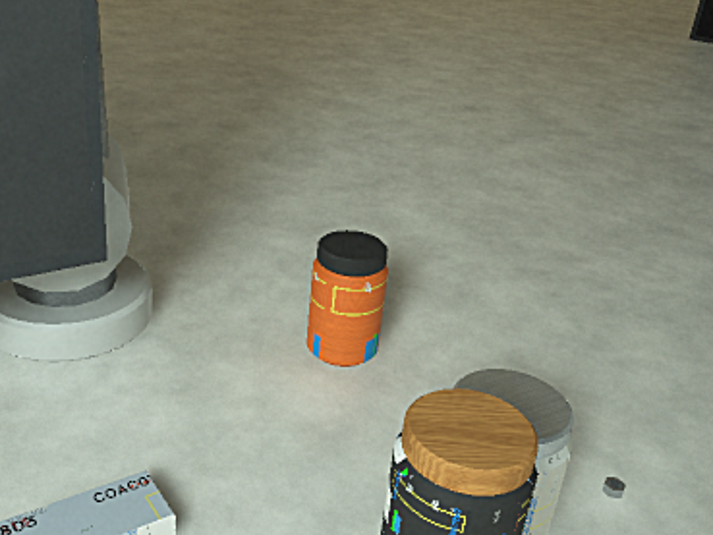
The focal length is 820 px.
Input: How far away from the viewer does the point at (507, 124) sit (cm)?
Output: Around 129.3 centimeters.
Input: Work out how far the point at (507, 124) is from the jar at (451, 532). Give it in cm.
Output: ~99.9 centimeters
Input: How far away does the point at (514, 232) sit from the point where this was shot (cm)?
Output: Close to 93.4 centimeters.
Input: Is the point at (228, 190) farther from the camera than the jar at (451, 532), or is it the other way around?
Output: The point at (228, 190) is more distant.
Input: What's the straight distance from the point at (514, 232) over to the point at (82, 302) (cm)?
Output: Around 49.7 centimeters.
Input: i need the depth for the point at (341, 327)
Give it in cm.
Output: I'd estimate 64.3 centimeters.
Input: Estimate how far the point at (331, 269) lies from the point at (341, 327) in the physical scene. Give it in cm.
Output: Around 4.9 centimeters, point to point.
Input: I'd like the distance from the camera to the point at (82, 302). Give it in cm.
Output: Estimated at 64.4 centimeters.
